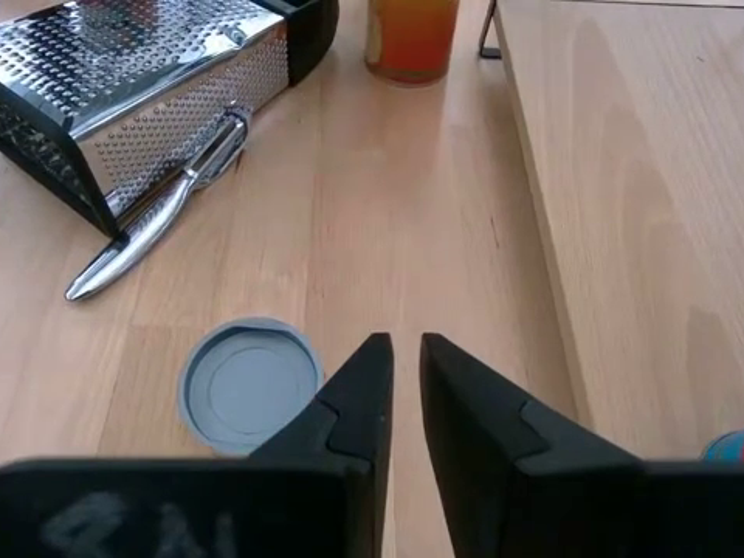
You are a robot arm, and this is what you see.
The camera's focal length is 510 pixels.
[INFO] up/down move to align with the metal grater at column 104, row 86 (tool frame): up 0.058 m
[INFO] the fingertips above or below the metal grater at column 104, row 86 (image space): below
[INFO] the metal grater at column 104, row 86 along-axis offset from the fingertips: 0.192 m
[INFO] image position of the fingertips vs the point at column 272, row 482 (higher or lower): higher
